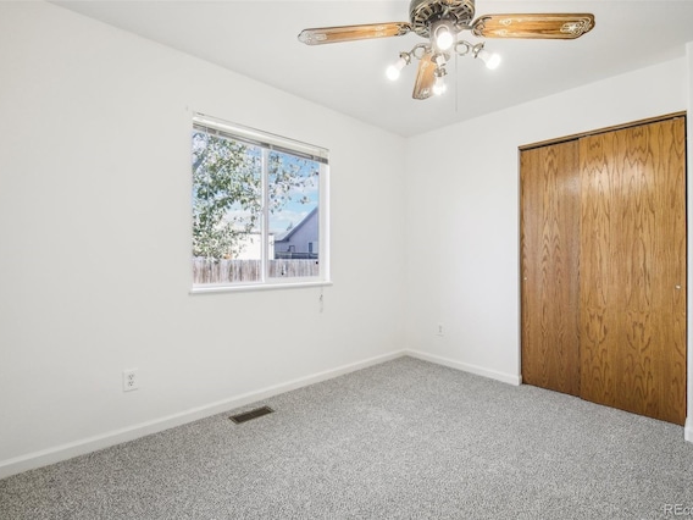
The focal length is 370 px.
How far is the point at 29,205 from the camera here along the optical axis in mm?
1958

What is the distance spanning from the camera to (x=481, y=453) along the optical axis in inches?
82.6

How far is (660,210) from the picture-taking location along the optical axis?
2512 millimetres

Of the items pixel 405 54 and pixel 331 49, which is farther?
pixel 331 49

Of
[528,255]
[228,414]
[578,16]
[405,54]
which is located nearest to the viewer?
[578,16]

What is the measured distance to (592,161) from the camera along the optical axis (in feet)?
9.28

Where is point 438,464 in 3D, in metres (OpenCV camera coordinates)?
(0.50, 1.11, 1.99)

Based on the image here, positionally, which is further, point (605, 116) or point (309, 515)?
point (605, 116)

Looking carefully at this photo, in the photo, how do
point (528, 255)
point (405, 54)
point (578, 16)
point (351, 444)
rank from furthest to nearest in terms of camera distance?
point (528, 255)
point (351, 444)
point (405, 54)
point (578, 16)

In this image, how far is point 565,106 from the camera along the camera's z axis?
298cm

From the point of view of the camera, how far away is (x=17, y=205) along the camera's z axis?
1927 mm

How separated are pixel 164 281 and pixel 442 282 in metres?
2.61

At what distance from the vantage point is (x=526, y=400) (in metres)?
2.87

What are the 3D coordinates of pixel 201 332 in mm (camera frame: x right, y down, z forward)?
(-1005, 505, 2588)

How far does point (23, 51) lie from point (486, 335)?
3.81 meters

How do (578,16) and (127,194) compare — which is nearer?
(578,16)

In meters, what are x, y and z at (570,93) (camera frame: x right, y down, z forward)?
(1.81, -1.34, 2.95)

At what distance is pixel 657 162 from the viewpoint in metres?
2.53

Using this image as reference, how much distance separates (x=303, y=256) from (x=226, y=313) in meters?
0.87

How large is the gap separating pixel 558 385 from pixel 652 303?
98 centimetres

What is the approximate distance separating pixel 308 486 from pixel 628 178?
293cm

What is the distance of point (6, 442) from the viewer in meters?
1.90

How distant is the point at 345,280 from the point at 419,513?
217 cm
